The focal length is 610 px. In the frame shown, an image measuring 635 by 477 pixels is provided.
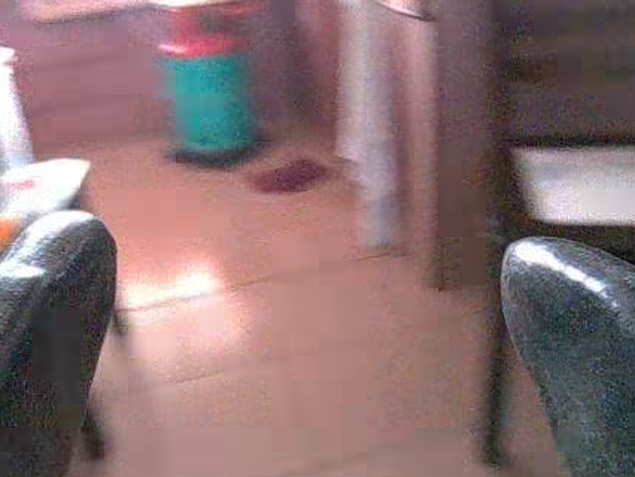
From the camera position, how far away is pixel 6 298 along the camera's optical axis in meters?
0.069

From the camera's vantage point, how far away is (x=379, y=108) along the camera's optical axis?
51.01 inches

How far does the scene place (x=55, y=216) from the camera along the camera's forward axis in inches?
3.58

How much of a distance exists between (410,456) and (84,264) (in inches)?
39.47

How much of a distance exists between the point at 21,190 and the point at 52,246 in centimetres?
107.7

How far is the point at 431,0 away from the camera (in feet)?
3.435

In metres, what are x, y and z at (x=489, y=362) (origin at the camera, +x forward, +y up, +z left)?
(0.884, -0.177, -0.244)

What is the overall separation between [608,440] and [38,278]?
73 mm

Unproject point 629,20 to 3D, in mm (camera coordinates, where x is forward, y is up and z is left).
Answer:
(973, 348, -496)

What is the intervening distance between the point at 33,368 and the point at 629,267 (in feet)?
0.256

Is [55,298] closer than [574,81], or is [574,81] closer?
[55,298]

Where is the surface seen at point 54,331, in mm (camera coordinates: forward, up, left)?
(72, -11, 32)

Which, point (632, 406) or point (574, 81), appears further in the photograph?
point (574, 81)

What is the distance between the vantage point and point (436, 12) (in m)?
1.060

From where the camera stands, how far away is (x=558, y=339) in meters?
0.088

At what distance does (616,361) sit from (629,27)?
3.524 ft

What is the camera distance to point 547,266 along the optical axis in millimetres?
92

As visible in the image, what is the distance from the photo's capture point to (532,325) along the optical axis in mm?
95

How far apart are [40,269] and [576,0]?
107.6 centimetres

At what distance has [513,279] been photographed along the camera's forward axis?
0.101m
